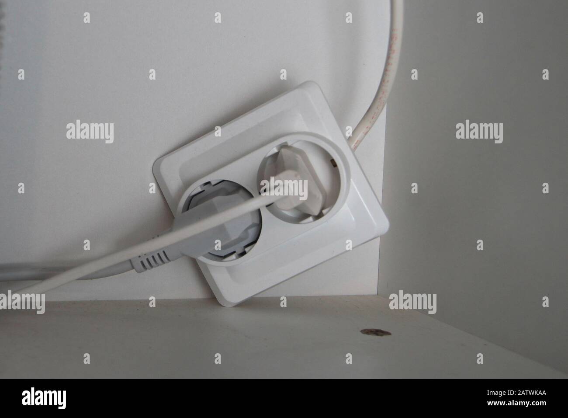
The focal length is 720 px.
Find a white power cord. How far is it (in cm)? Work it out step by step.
Pixel: (151, 244)
Edge pixels: (20, 292), (288, 196)
Size in the image = sqrt((288 - 20)^2 + (292 - 196)^2) = 285 px
Physical size: about 13.3 cm
Distance = focal length * physical size / size in the image = 720 * 13.3 / 285 = 33.6 cm
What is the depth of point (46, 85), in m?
0.384
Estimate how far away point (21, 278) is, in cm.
36.6
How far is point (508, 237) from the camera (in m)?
0.330
